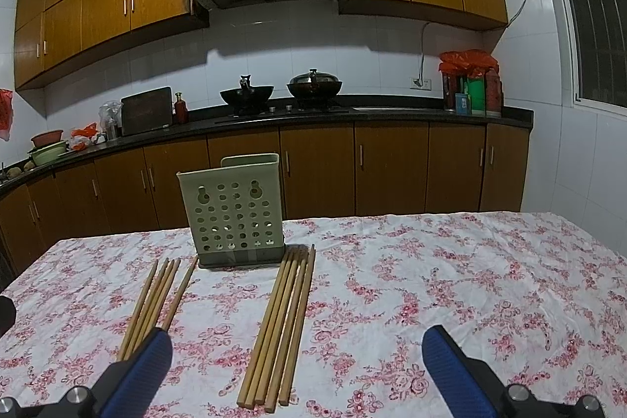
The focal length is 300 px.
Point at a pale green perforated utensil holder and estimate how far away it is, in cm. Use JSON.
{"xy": [233, 210], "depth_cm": 38.7}
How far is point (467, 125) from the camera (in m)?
1.39
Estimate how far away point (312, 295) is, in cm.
35.2
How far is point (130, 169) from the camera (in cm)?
147.9
